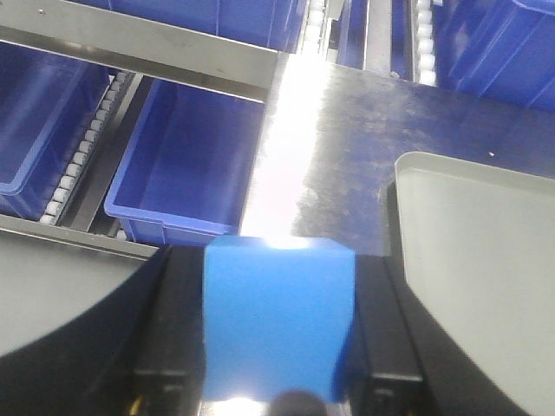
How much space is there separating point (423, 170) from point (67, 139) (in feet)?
2.75

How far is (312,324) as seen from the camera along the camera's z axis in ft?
0.31

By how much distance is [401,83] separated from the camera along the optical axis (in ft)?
1.74

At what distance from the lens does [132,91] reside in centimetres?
121.6

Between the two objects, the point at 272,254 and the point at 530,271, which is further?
the point at 530,271

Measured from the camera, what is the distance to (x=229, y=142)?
1143mm

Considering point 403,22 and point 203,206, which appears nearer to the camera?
point 403,22

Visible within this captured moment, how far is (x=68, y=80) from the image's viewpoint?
1149 millimetres

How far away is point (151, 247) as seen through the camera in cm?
93.5

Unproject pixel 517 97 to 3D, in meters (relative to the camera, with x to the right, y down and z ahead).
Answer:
(0.312, -0.115, 0.547)

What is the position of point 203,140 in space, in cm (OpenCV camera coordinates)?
(-17.2, -12.8, 113.4)

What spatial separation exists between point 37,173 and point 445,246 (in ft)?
2.63

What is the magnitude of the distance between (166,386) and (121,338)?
11 mm

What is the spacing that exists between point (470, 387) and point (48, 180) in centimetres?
101.2

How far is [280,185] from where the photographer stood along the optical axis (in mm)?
392

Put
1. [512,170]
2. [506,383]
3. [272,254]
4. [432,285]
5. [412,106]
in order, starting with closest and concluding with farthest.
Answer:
[272,254] → [506,383] → [432,285] → [512,170] → [412,106]

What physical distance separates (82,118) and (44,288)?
417 mm

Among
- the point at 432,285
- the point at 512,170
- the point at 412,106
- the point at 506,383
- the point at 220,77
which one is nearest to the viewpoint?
the point at 506,383

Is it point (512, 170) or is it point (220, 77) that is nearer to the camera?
point (512, 170)

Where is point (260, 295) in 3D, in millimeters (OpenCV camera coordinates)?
(-2, 23, 94)

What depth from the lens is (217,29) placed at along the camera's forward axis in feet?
1.74

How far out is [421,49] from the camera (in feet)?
2.07

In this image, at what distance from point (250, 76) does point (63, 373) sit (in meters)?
0.55
